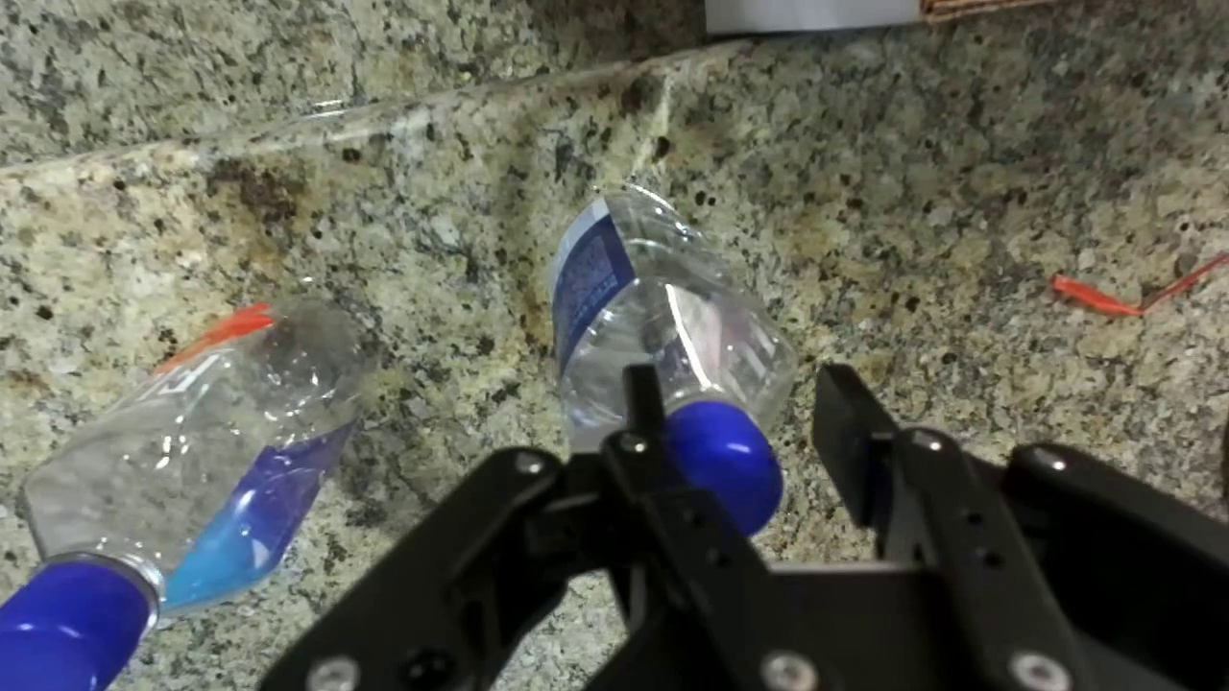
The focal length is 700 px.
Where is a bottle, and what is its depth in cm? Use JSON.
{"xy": [168, 500], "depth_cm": 19.7}
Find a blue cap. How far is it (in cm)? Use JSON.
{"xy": [714, 438], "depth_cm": 15.5}
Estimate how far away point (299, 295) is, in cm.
31.4
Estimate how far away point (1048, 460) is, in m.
0.120
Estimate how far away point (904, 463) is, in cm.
12.2
